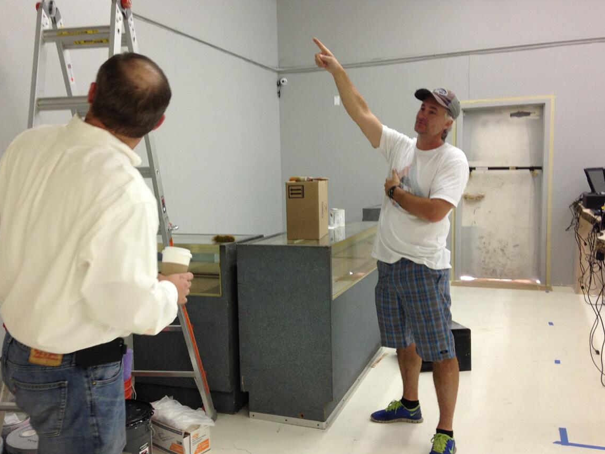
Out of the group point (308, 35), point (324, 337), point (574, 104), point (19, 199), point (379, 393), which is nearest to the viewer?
point (19, 199)

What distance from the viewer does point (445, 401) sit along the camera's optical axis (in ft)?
7.57

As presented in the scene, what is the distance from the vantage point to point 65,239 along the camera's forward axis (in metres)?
1.09

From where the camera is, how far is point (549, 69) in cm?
562

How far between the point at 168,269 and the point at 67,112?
1669mm

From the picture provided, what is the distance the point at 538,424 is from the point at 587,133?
398 centimetres

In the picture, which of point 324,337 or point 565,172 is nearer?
point 324,337

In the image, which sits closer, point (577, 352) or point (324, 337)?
point (324, 337)

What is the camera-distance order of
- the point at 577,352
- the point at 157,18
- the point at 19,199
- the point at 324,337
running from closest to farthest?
the point at 19,199, the point at 324,337, the point at 577,352, the point at 157,18

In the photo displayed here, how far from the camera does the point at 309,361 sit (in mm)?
2566

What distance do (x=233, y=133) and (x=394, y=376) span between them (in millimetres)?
3378

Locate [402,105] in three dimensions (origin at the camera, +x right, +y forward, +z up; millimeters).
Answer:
(1195, 6202, 1447)

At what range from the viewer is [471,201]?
20.1 feet

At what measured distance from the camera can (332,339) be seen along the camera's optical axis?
254 cm

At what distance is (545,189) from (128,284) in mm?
5557

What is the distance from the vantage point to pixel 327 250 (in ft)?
8.15

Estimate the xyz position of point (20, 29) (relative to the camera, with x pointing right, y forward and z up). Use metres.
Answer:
(-1.34, 2.44, 0.93)

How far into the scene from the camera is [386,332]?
2.49 m

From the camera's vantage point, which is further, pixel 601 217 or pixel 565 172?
pixel 565 172

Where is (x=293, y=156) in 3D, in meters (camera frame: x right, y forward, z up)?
(-0.12, 6.82, 0.93)

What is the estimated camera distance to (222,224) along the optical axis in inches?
215

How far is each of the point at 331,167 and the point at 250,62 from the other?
5.33ft

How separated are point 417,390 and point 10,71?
2.50 meters
